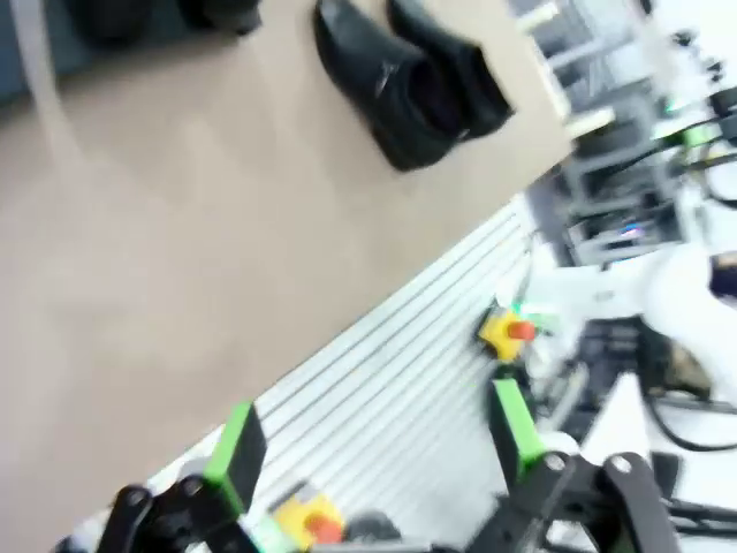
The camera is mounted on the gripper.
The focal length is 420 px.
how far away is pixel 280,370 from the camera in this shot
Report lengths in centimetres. About 42 centimetres.
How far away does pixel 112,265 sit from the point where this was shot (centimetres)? About 33 centimetres.
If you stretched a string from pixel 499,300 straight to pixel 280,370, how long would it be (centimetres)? About 55 centimetres.
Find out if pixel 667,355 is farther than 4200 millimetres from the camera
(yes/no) No.
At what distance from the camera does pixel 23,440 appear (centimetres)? About 26 centimetres.
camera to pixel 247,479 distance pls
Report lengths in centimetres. About 12 centimetres.
